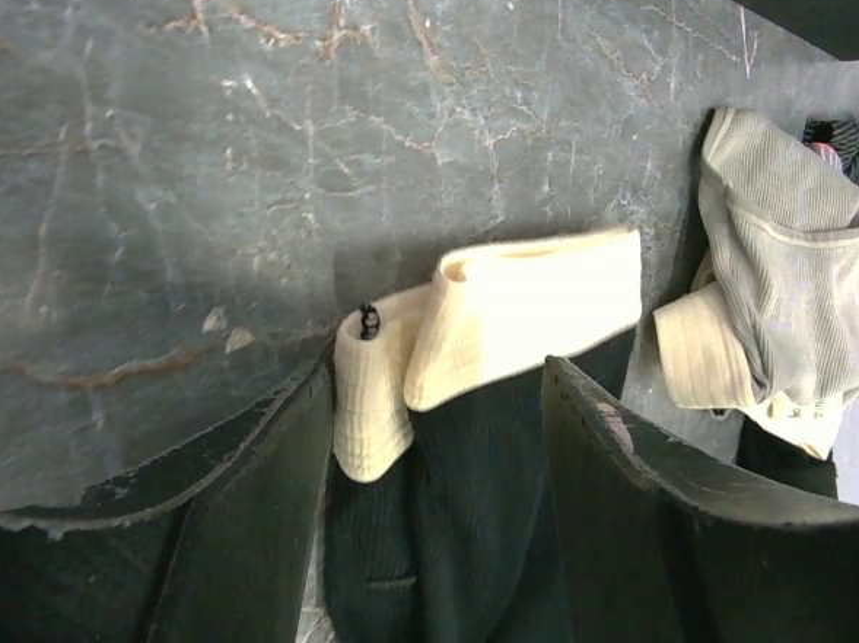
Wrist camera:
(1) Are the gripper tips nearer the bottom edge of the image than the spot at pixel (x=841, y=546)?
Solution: no
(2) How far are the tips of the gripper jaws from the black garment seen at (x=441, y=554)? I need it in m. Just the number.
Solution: 0.067
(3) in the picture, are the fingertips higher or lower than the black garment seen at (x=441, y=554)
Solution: higher
